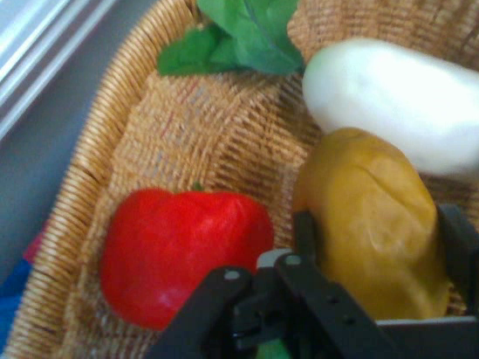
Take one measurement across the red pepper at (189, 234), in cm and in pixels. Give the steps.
Actual size: about 7.6 cm
Opposite edges: (102, 291), (248, 196)
Apparent size = sqrt((248 - 102)^2 + (291 - 196)^2) = 174 px
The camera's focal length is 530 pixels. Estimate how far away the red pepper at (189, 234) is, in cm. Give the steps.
Distance = focal length * actual size / apparent size = 530 * 7.6 / 174 = 23.1 cm
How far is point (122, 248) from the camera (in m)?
0.230
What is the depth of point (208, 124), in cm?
30.3
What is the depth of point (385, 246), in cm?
16.5
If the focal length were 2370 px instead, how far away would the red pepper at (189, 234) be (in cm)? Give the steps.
Distance = focal length * actual size / apparent size = 2370 * 7.6 / 174 = 103.5 cm
